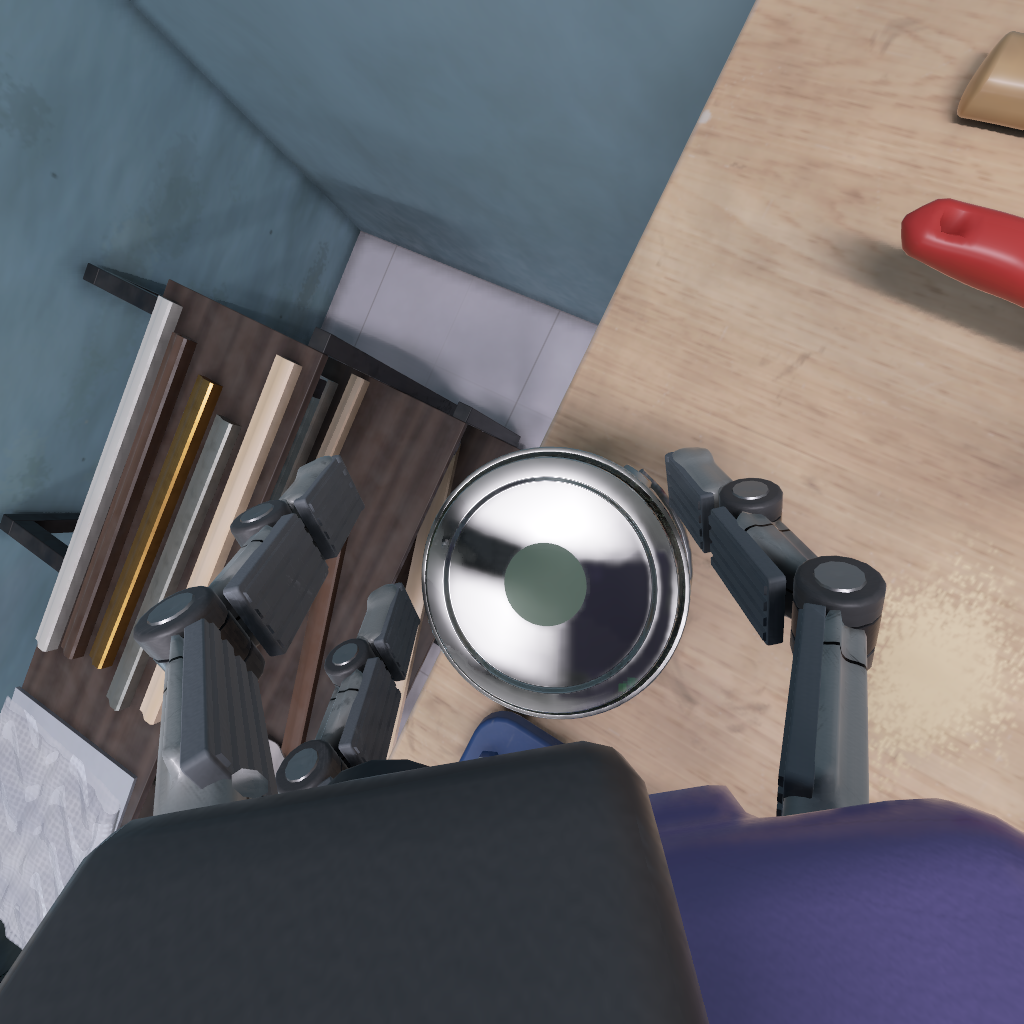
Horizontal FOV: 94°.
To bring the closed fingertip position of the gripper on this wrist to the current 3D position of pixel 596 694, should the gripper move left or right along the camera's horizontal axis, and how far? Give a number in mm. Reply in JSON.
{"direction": "right", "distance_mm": 27}

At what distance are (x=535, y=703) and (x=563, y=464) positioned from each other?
88 millimetres

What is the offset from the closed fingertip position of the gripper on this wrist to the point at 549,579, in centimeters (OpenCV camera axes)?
(1.0, 1.8, 2.0)

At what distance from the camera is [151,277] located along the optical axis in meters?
0.92

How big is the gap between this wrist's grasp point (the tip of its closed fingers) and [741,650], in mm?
177

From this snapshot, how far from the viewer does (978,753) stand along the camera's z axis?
0.23 metres

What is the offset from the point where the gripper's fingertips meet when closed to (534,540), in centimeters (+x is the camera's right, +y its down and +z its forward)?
(0.5, 0.4, 2.1)

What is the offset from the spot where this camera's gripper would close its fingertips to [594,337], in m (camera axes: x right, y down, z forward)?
(0.046, -0.110, 0.127)

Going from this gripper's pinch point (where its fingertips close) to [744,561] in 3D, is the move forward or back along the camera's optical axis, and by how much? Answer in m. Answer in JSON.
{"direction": "back", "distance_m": 0.048}

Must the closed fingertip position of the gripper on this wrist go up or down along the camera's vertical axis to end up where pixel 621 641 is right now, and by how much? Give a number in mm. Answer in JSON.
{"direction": "down", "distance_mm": 39}

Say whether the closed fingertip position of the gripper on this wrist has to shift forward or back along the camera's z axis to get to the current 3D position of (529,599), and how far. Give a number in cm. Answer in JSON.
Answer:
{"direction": "forward", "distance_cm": 2.2}

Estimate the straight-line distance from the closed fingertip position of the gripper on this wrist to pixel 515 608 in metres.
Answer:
0.04

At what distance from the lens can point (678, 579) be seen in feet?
0.53

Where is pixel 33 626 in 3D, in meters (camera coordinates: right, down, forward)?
(-1.034, 0.247, 1.024)

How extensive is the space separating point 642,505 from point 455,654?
0.09 metres

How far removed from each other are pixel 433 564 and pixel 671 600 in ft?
0.29

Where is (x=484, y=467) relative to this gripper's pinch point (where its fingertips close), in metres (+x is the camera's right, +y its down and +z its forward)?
(-0.014, -0.024, 0.030)

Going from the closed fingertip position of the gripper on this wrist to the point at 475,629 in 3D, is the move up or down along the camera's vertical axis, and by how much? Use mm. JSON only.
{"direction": "down", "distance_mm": 38}

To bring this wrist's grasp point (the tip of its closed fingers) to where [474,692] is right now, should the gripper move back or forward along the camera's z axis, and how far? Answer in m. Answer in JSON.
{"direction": "forward", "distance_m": 0.148}

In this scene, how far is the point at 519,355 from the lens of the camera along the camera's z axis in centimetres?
119.8
